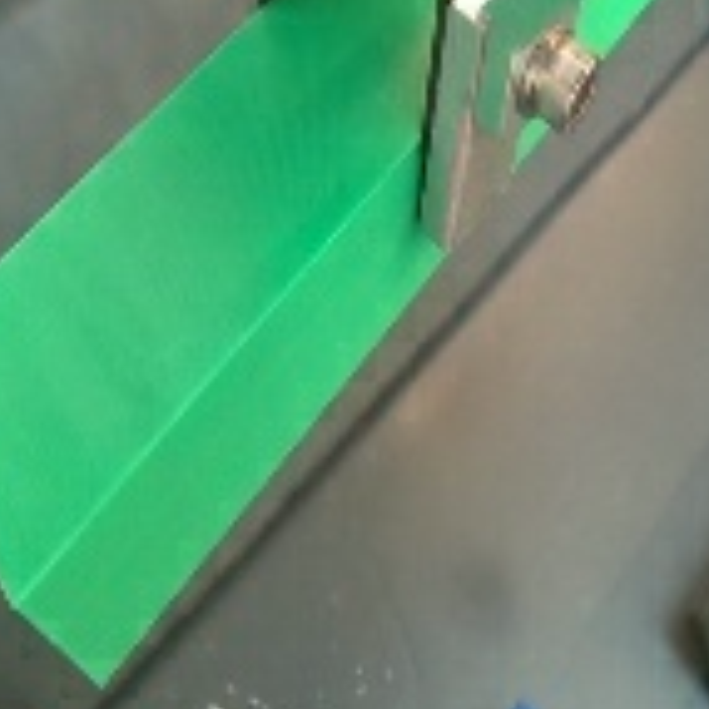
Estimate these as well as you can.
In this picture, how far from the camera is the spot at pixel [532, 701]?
I'd say 33.6 cm.

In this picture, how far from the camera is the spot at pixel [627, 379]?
I'd say 39.7 cm.

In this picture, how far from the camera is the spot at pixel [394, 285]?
I'd say 15.8 cm.

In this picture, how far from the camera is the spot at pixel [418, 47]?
I'd say 14.5 cm.

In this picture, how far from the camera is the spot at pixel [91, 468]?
I'd say 11.4 cm.

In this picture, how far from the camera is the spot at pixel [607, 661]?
I'd say 34.3 cm.

